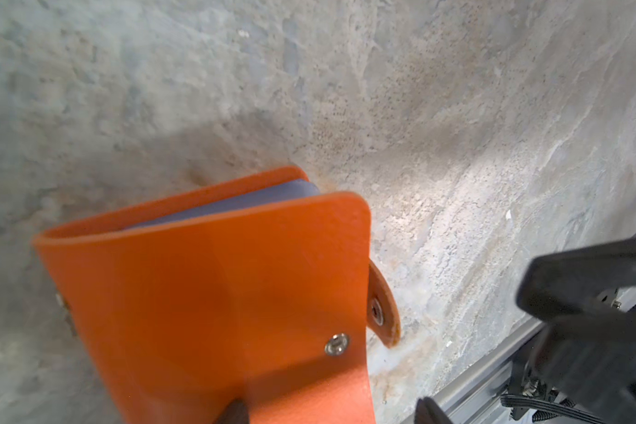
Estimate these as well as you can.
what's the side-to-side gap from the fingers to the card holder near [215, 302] Roughly 2.9 centimeters to the left for the card holder near [215, 302].
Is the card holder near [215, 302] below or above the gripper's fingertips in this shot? In the shot, the card holder near [215, 302] is above the gripper's fingertips.
